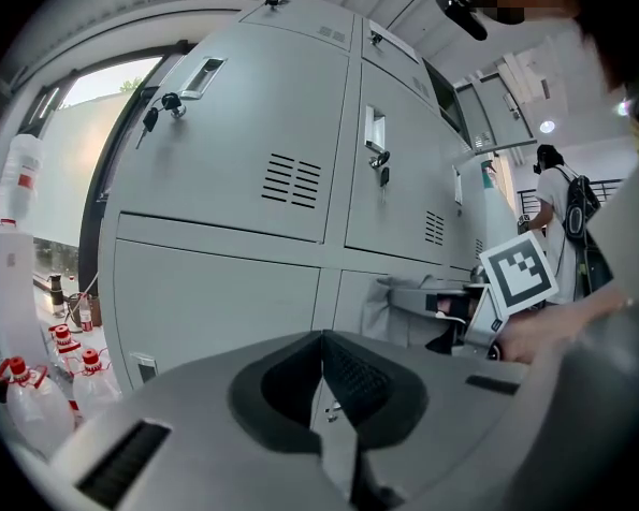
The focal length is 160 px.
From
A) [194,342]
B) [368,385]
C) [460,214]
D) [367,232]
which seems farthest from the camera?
[460,214]

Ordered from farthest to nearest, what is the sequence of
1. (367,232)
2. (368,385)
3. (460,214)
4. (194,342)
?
(460,214)
(367,232)
(194,342)
(368,385)

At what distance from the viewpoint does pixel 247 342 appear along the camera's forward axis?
0.562 ft

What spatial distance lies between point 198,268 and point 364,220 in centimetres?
21.8

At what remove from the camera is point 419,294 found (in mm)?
176

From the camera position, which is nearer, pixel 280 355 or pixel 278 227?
pixel 280 355

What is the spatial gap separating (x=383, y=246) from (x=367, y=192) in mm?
85

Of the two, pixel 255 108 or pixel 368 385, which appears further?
pixel 255 108

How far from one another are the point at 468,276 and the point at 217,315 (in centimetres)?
57.5

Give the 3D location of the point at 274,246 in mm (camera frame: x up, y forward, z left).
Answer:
(10, 181, 52)

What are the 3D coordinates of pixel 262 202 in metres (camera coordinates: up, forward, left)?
(0.061, 0.174, 0.065)

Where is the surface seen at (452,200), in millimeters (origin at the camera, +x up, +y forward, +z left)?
(136, 321, -328)

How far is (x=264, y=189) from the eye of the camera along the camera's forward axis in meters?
0.17

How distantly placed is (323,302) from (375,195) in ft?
0.57

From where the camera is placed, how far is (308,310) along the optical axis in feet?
0.65

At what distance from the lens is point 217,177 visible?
0.505 ft

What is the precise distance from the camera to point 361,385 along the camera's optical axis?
68 mm

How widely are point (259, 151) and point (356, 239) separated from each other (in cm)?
16.8

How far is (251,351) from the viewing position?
0.08 m

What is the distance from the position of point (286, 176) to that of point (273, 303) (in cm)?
15.3

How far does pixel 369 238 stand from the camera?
0.23 metres

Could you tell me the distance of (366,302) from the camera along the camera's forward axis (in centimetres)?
23.0

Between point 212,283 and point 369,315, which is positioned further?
point 369,315
